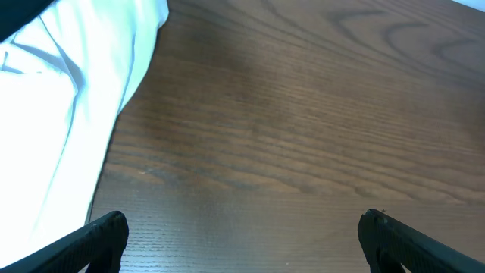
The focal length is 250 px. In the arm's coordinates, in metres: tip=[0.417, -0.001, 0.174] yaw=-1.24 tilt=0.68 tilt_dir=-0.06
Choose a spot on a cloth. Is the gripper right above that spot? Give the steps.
Cloth: at (76, 56)
Where the gripper would land: (193, 193)
Gap right in the image ≈ -0.114 m
Gap up in the image ≈ 0.125 m
Image right, in the arm's axes = (cos(yaw), sin(yaw)) = (cos(-1.24), sin(-1.24)) = (0.325, -0.946)
Image up, in the arm's axes = (-sin(yaw), cos(yaw)) = (0.946, 0.325)
Move = gap right * image right + gap up * image up = -0.114 * (0.325, -0.946) + 0.125 * (0.946, 0.325) = (0.081, 0.148) m
Target = tip + move = (0.417, -0.001) + (0.081, 0.148) = (0.498, 0.147) m
Distance to move = sqrt(0.081^2 + 0.148^2) = 0.169 m
Lined up (within 0.02 m)? 0.169 >= 0.02, so no
